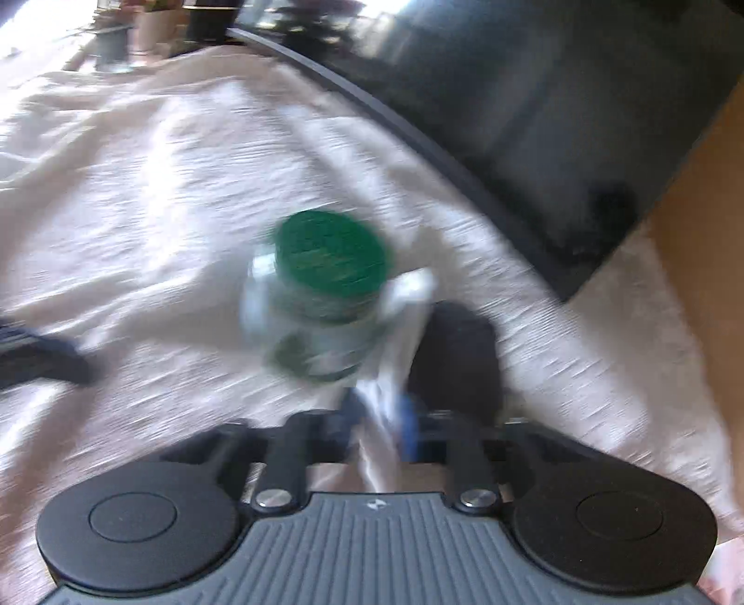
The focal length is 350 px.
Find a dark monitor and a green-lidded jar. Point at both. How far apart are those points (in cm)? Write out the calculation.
Dark monitor: at (569, 110), depth ≈ 15.1 cm
Green-lidded jar: at (316, 280), depth ≈ 14.4 cm
Gap across the image ≈ 17.2 cm
Depth gap = 15.1 - 14.4 = 0.7 cm
Straight-line distance = √(gap across the image² + depth gap²) = √(17.2² + 0.7²) = 17.2 cm
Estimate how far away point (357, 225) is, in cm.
16.9
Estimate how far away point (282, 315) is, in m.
0.15
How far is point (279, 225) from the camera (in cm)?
15.6
